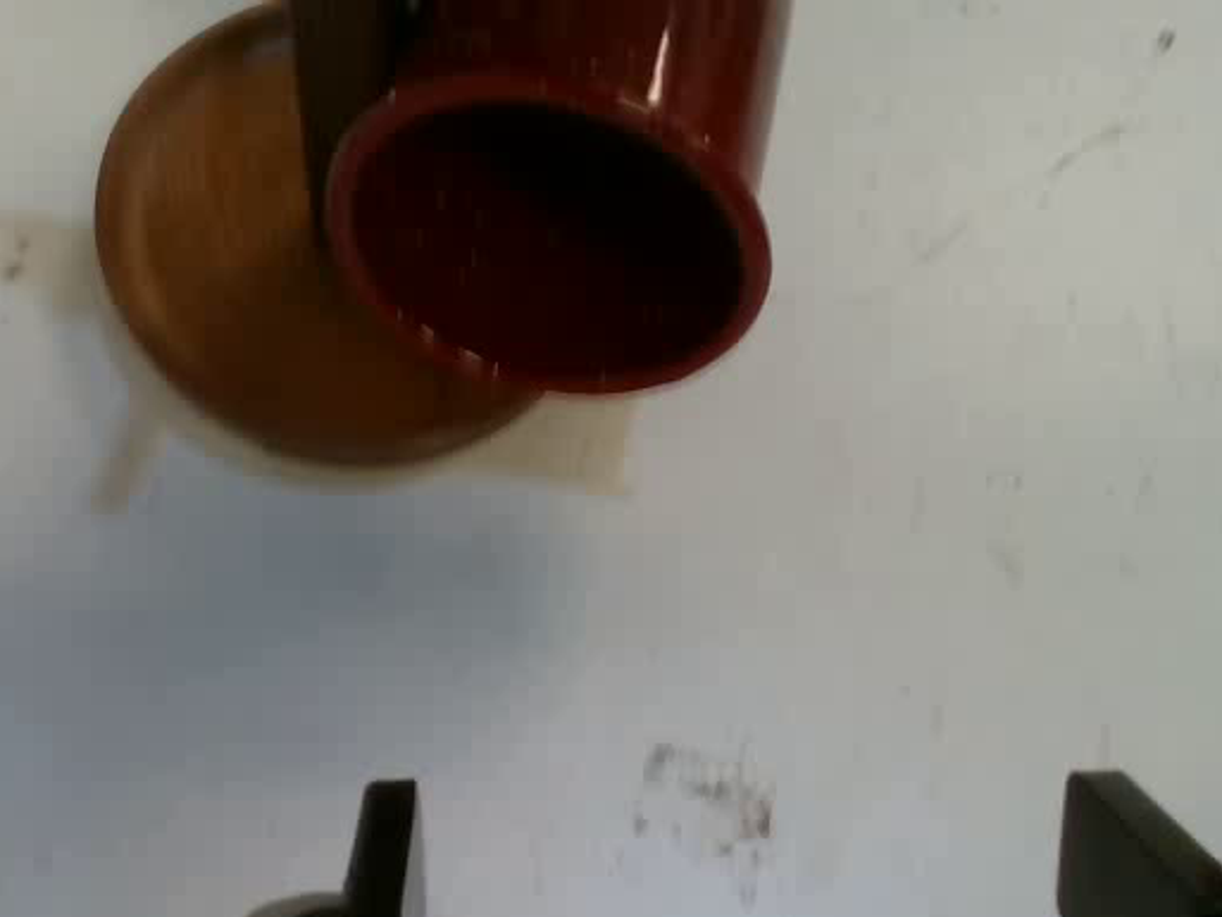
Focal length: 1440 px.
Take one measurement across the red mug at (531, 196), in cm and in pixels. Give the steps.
Physical size ~ 9.8 cm
Edges: (315, 196), (756, 196)
Size in the image = 756 - 315 = 441 px
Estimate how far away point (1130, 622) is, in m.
0.38
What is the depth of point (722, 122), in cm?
29.5
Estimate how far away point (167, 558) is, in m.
0.38
